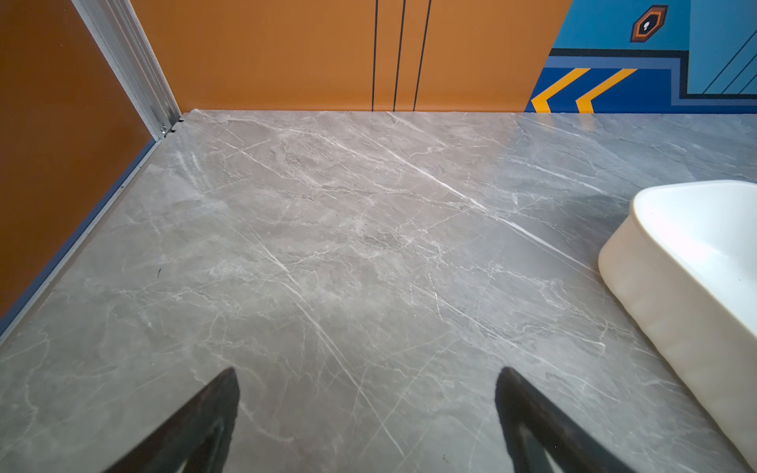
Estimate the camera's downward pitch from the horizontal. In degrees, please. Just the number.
49
